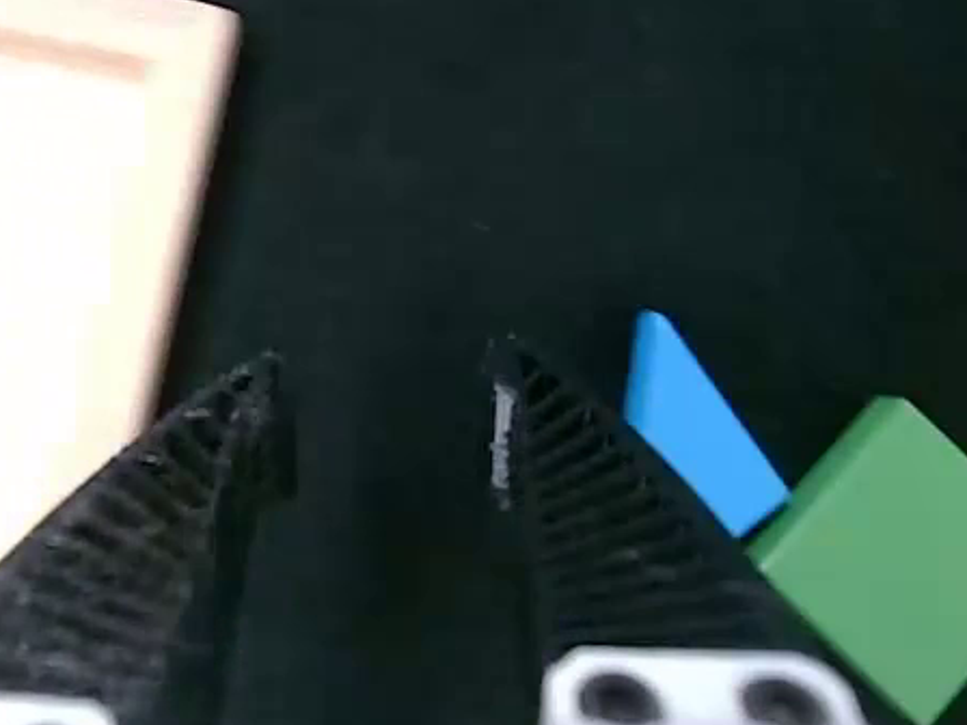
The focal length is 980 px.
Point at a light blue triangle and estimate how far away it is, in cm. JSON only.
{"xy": [693, 428], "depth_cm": 14.9}
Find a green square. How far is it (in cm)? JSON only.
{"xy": [905, 557], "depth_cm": 14.8}
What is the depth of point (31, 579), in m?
0.092
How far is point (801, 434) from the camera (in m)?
0.157
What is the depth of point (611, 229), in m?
0.159
